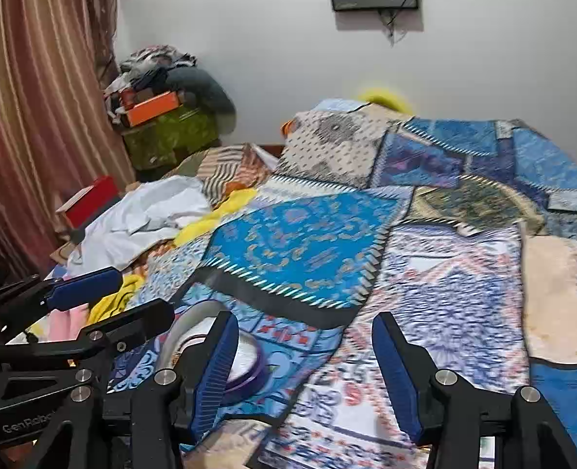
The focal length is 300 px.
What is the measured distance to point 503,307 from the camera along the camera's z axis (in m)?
0.207

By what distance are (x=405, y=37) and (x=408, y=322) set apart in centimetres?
140.0

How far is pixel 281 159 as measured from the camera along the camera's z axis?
27.60 inches

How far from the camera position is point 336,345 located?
0.801 ft

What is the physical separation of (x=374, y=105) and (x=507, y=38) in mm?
871

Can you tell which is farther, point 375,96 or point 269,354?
point 375,96

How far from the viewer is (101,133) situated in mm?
1503

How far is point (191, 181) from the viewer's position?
106.9 cm

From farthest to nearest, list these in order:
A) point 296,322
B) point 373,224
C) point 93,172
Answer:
point 93,172 → point 373,224 → point 296,322

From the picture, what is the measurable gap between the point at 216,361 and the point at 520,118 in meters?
1.612

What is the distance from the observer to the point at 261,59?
4.789 feet

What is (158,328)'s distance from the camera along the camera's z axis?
0.140m

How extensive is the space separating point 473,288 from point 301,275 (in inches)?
7.55

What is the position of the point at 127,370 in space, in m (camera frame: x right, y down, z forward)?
(-0.178, 0.145, 0.269)

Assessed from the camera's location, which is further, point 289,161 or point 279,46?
point 279,46

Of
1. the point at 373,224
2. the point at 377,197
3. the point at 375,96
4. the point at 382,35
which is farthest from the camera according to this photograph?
the point at 375,96

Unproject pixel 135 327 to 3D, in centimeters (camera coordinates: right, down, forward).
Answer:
(-7.3, 4.3, 12.5)

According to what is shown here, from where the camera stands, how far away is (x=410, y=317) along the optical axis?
22.1 centimetres

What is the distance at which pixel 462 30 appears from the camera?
946mm

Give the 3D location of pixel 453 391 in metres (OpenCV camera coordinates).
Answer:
(0.044, 0.042, 0.063)

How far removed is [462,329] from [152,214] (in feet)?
2.718

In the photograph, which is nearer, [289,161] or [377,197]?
[377,197]

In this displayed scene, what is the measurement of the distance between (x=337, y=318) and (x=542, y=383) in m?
0.202
